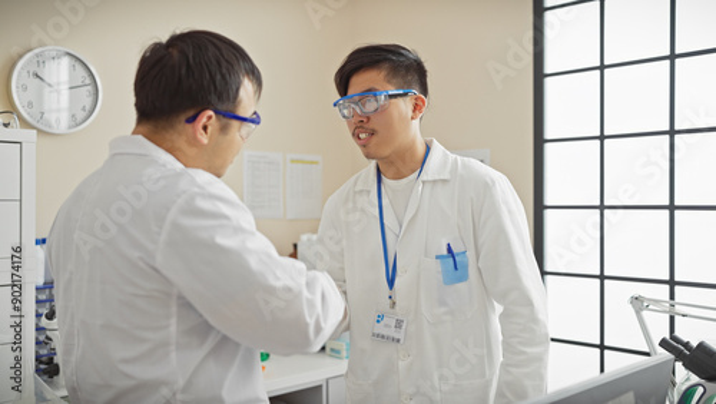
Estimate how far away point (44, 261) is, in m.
2.504
